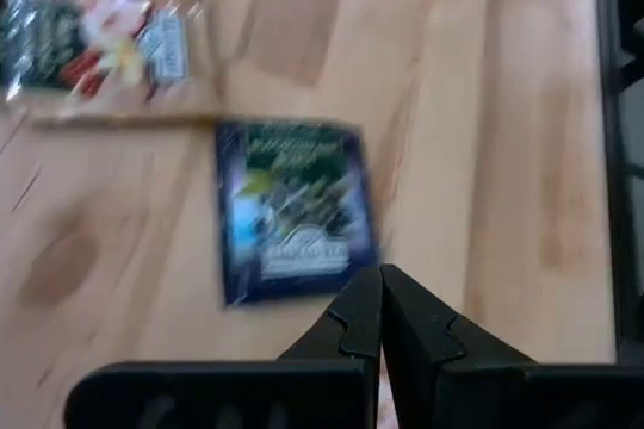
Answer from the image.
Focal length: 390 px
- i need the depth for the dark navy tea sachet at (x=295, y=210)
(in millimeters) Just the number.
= 151
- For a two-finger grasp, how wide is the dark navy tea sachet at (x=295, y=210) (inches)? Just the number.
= 2.3
